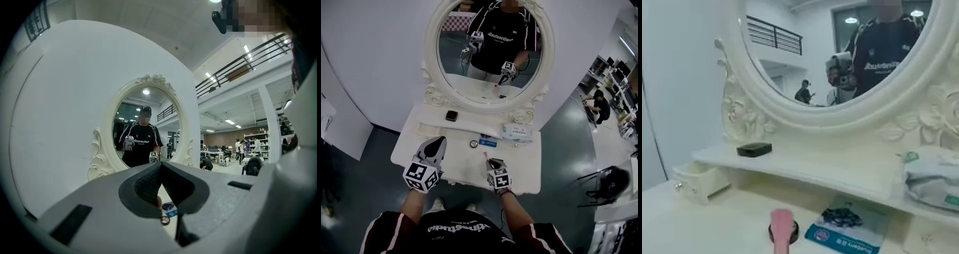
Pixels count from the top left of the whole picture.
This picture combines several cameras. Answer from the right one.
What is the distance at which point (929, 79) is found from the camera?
24.2 cm

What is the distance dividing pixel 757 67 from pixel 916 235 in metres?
0.486

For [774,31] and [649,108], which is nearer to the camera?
[774,31]

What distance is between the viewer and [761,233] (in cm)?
24.6

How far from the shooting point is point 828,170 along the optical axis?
284 mm

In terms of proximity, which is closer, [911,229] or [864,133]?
[911,229]

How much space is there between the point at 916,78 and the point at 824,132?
0.188 m

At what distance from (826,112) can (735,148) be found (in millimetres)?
276

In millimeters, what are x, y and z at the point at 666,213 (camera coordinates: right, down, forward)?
(-313, 183, 297)

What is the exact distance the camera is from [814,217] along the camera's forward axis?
28.9 cm

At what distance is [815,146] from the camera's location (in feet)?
1.216

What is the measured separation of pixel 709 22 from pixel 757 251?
0.831 metres

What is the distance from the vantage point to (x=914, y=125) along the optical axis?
0.266 m

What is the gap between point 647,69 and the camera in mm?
1072

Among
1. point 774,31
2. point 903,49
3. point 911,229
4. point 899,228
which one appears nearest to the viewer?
point 911,229

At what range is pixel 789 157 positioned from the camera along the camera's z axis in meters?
0.363

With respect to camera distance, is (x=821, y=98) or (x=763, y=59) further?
(x=763, y=59)

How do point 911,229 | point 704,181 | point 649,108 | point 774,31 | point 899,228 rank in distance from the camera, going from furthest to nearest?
point 649,108 > point 774,31 > point 704,181 > point 899,228 > point 911,229

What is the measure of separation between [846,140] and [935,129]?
0.153m

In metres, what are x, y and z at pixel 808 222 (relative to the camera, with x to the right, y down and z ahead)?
(0.016, 0.167, 0.275)

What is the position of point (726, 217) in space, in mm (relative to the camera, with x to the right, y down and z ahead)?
(-148, 175, 290)

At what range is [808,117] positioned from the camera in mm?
365

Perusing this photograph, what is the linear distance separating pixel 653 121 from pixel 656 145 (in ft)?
0.722
